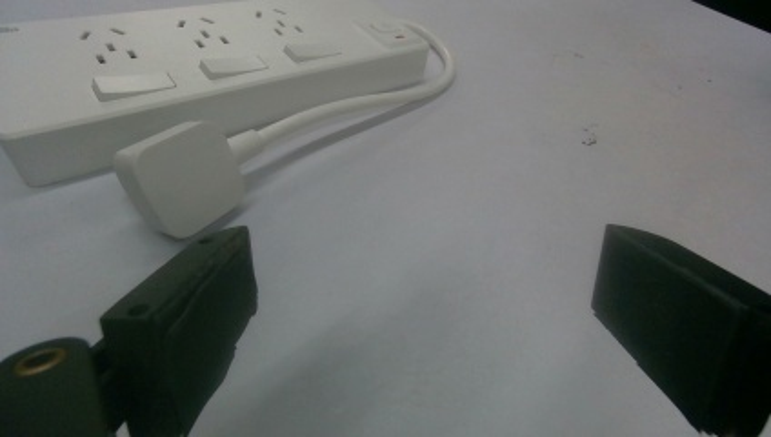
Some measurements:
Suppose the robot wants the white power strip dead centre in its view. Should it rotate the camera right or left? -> left
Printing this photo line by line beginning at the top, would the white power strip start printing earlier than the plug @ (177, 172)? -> yes
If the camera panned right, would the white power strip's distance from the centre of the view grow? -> yes
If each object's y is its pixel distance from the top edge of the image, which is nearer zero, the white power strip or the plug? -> the white power strip
